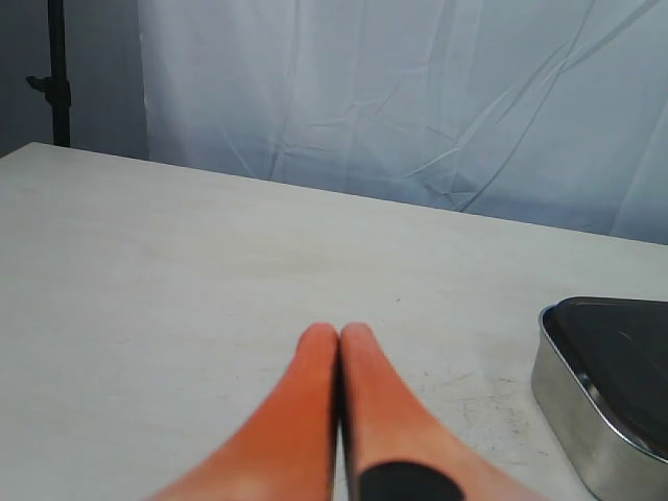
**From the tips of the fingers, how far is it to the lid, in m? Number only.**
0.321

